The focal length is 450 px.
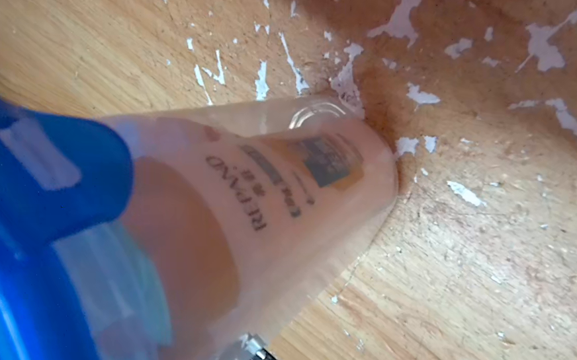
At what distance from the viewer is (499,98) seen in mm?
155

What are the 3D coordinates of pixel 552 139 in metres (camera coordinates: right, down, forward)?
(0.094, -0.014, 0.147)

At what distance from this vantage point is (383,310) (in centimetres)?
20.5

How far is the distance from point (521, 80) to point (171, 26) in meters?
0.18

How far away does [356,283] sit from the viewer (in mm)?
211

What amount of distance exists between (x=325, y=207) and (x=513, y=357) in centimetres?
10.5

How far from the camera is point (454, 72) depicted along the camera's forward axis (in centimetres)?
16.3

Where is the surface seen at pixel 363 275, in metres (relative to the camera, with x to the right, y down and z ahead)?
(0.036, 0.042, 0.208)

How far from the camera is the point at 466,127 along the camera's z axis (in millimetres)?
165

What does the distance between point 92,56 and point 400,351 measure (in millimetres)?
245

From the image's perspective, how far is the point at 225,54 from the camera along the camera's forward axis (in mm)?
230

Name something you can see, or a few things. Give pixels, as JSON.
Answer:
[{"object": "pale bottle", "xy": [300, 179]}]

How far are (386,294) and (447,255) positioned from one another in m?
0.04

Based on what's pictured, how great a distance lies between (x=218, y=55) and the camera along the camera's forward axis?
232 millimetres

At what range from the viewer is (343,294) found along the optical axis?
0.22m

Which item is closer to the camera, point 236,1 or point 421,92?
point 421,92
